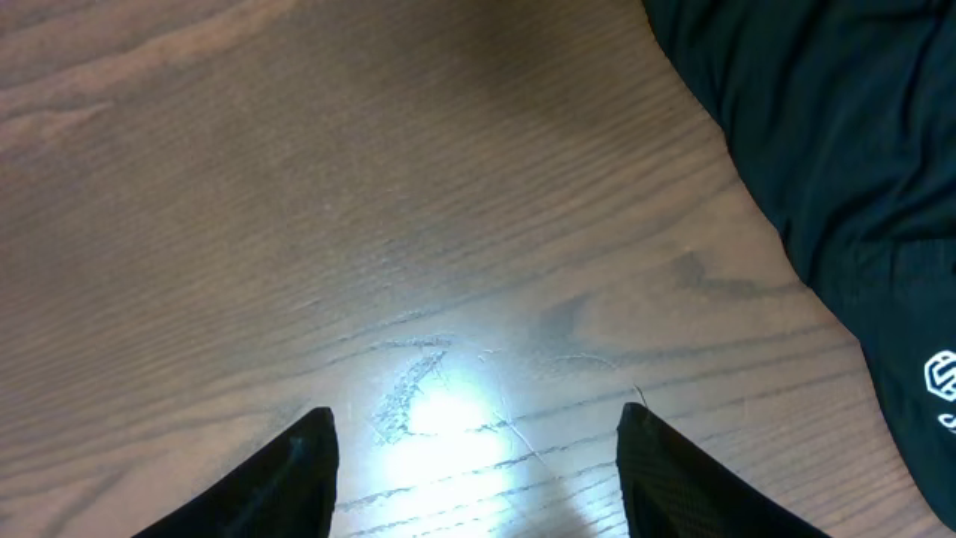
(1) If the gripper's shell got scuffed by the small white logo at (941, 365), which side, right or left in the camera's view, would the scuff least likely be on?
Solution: left
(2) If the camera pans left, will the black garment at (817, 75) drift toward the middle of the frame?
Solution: no
